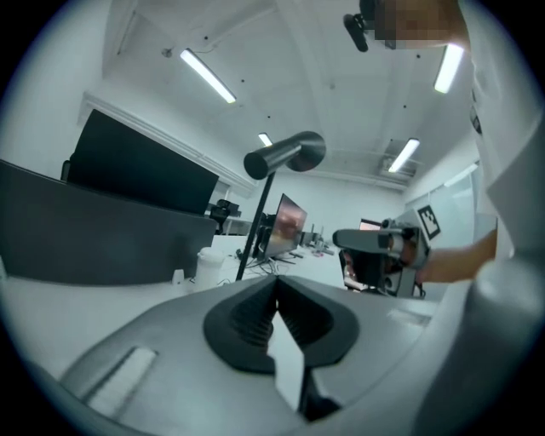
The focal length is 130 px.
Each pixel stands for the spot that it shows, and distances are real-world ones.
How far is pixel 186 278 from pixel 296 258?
1.040 metres

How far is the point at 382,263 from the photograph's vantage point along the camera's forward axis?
163 mm

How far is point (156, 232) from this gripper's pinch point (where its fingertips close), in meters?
0.402

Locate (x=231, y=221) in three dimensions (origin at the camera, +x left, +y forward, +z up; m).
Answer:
(1.456, 4.249, -0.225)

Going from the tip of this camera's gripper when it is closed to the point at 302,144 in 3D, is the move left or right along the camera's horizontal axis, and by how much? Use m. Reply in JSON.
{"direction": "right", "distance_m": 0.063}

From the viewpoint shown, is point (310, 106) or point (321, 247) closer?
point (321, 247)

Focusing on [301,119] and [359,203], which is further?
[359,203]

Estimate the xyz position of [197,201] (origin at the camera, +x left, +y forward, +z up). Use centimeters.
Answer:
(38.9, 59.3, 7.0)

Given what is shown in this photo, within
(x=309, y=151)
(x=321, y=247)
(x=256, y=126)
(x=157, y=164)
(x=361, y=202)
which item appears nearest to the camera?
(x=309, y=151)

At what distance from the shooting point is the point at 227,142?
3.620 metres

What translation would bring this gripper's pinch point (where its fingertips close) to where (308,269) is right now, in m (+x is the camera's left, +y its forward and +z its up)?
(-0.277, 0.878, -0.393)

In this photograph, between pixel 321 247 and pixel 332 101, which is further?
pixel 332 101

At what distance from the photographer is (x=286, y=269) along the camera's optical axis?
88.3cm

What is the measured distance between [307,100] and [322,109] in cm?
36.1

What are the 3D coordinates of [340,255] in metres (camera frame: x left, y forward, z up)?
(-1.188, 2.099, -0.731)

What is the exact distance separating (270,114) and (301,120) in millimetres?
774

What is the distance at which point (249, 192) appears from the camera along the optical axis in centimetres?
514.3

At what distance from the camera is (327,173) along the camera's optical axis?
3785 mm

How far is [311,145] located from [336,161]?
440.5 centimetres

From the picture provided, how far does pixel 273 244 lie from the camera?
2.400 ft

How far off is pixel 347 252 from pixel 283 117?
3583mm

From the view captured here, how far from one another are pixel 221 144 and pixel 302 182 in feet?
9.636

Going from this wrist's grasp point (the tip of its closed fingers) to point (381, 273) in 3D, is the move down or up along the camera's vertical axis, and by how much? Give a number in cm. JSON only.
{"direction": "down", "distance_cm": 4.2}

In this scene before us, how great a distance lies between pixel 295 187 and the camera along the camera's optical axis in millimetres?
4466

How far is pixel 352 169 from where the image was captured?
3648 mm

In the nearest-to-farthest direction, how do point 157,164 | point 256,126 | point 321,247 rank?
point 157,164 → point 321,247 → point 256,126

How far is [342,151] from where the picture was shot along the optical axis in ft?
11.049
